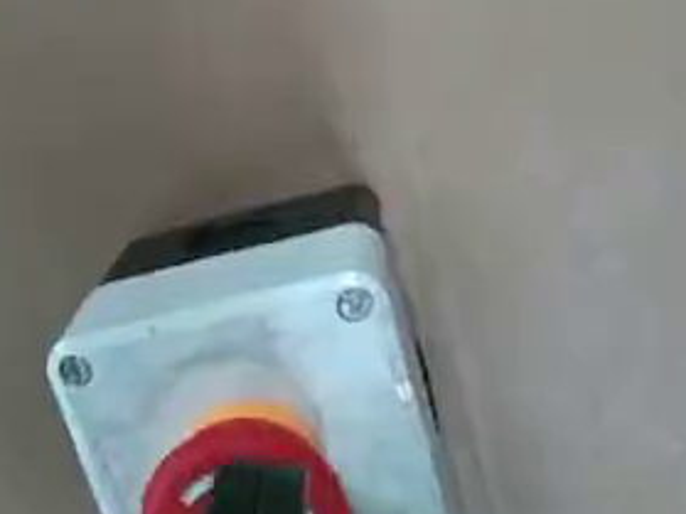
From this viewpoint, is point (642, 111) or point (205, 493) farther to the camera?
point (642, 111)

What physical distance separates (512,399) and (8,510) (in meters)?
0.148

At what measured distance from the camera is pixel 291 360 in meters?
0.187

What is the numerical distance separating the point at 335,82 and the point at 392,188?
0.101 feet

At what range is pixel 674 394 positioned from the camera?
26.2 centimetres

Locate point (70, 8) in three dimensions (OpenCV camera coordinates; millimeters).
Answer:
(-67, -61, 230)

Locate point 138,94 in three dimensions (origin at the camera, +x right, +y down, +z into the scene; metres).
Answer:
(-0.051, -0.041, 0.236)

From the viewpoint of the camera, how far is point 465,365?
26.0 centimetres

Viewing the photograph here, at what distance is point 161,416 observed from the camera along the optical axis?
0.190 m

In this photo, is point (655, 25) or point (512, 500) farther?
point (512, 500)

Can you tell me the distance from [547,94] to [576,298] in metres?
0.055

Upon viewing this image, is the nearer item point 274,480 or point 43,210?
point 274,480

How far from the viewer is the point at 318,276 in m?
0.185

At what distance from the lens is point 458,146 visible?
0.240 metres

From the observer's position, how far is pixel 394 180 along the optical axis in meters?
0.243

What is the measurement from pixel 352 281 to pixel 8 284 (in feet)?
0.381

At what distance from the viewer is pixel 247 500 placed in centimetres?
13.7

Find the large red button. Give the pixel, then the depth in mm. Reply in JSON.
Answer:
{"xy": [249, 441], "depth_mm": 179}
